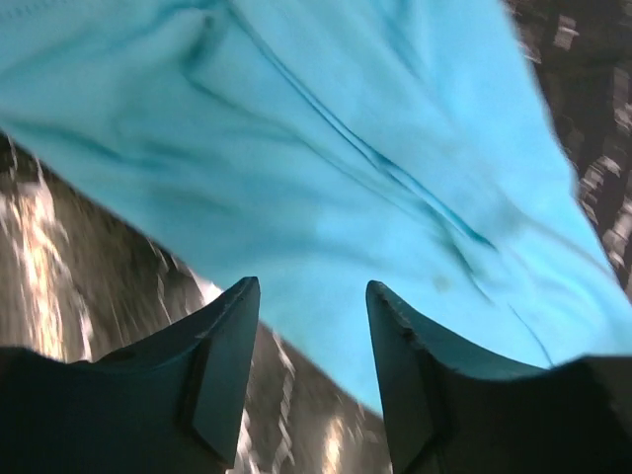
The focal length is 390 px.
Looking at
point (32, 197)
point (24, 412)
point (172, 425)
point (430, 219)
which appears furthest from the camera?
point (430, 219)

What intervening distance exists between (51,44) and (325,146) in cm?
10.6

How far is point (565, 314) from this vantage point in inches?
11.49

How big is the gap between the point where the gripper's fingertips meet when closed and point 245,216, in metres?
0.05

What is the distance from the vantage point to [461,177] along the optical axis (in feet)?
0.63

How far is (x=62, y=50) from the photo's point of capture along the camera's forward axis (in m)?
0.12

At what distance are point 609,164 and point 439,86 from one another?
17.7 cm

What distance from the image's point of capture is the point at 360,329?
214 millimetres

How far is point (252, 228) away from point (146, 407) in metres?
0.12

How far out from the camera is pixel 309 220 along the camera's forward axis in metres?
0.18

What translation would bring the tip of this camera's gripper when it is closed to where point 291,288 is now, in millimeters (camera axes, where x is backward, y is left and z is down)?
(-38, 11, 4)

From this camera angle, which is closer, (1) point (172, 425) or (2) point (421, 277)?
(1) point (172, 425)

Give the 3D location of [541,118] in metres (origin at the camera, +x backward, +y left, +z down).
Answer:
(-0.210, -0.123, -0.068)

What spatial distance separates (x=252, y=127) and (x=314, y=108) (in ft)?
0.10

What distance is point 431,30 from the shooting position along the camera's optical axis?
171 millimetres

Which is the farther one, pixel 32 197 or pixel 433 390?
pixel 32 197

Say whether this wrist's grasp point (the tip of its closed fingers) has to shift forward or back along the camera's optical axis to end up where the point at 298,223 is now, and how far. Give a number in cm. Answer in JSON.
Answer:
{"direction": "forward", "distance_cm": 3.2}

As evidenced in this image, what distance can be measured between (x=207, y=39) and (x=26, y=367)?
139mm

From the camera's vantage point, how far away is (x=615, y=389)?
0.107 feet

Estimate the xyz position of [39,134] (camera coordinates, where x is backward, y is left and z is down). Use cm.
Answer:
(-13.2, 9.6, -3.7)

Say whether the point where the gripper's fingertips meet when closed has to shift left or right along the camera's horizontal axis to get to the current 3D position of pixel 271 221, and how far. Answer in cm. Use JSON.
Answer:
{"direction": "left", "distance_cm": 1.9}

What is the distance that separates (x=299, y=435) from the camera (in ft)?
0.73

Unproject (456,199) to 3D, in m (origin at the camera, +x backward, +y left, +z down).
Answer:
(-0.194, -0.070, -0.021)

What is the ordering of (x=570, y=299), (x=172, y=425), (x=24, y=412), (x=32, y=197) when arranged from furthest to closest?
(x=570, y=299), (x=32, y=197), (x=172, y=425), (x=24, y=412)

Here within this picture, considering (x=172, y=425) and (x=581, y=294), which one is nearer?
(x=172, y=425)

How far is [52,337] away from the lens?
155mm

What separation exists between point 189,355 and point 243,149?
0.356 ft
